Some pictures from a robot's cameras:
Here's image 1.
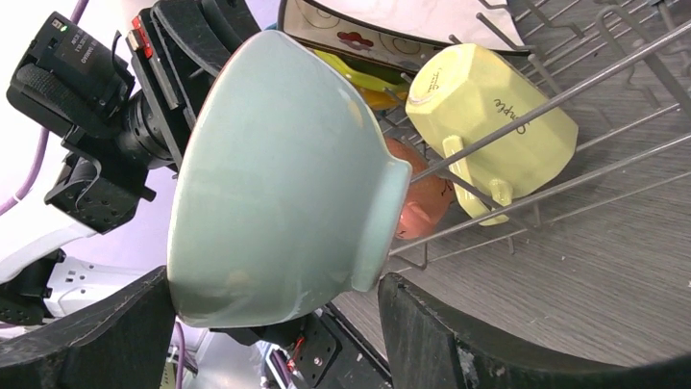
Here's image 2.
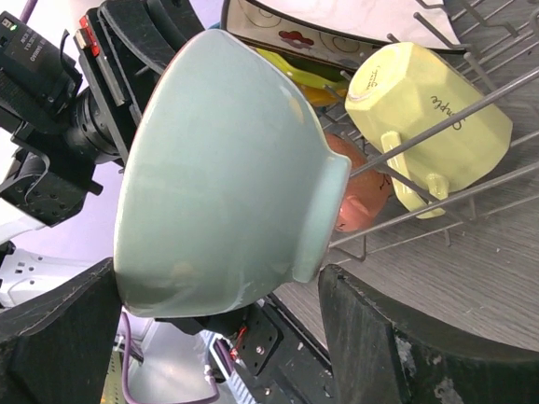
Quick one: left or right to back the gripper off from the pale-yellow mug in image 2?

left

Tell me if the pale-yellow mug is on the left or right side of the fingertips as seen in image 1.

right

